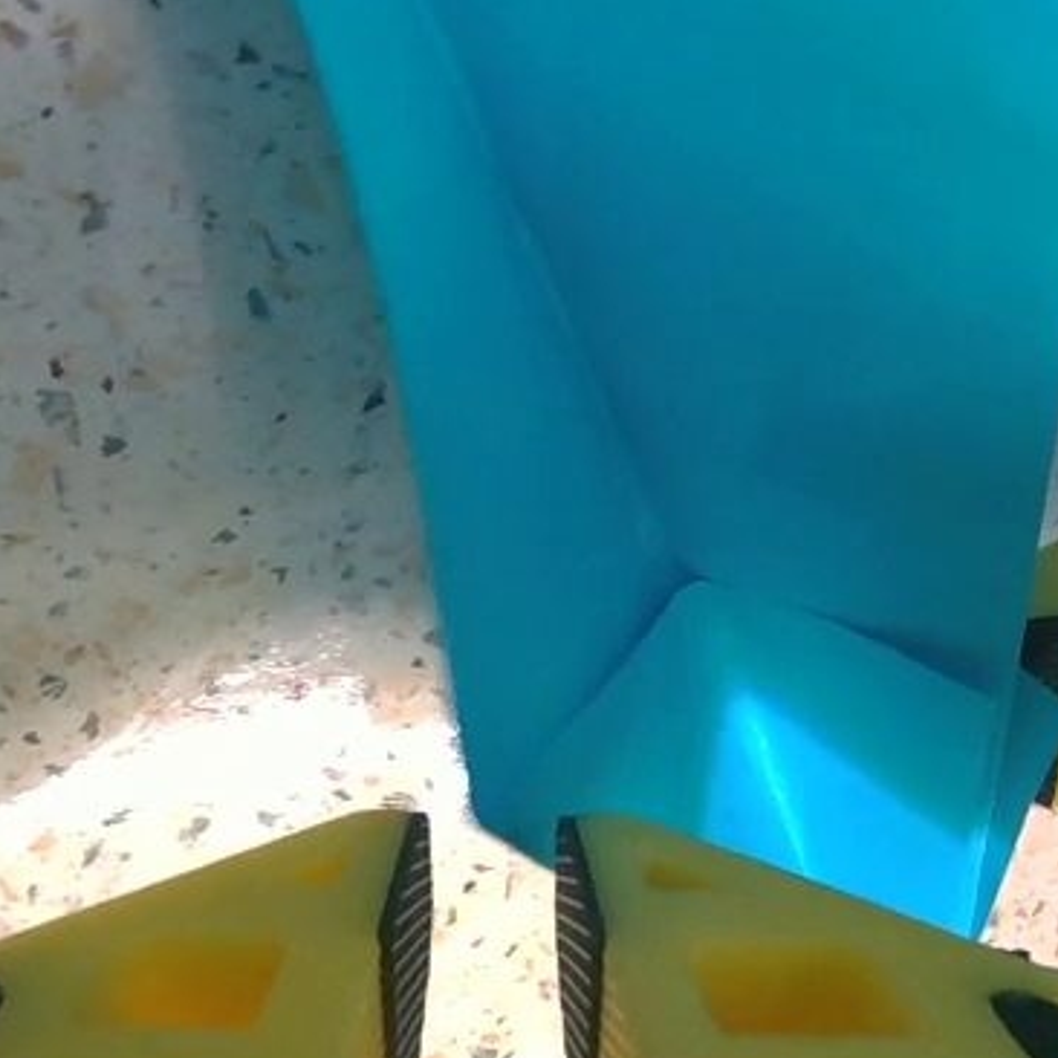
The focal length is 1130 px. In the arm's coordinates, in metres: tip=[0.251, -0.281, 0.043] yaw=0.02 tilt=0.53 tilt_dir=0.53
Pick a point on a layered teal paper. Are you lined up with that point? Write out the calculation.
Layered teal paper: at (631, 278)
Going straight down, the gripper lands at: (355, 705)
Error right in the picture ≈ 0.027 m
Error up in the picture ≈ 0.045 m
Picture right, in the arm's axes = (cos(yaw), sin(yaw)) = (cos(0.02), sin(0.02)) = (1.000, 0.020)
Picture up, in the arm's axes = (-sin(yaw), cos(yaw)) = (-0.020, 1.000)
Move = error right * picture right + error up * picture up = 0.027 * (1.000, 0.020) + 0.045 * (-0.020, 1.000) = (0.026, 0.046) m
Target = tip + move = (0.251, -0.281) + (0.026, 0.046) = (0.277, -0.235) m
Length of the move = sqrt(0.026^2 + 0.046^2) = 0.053 m
Lined up (within 0.02 m)? 0.053 >= 0.02, so no
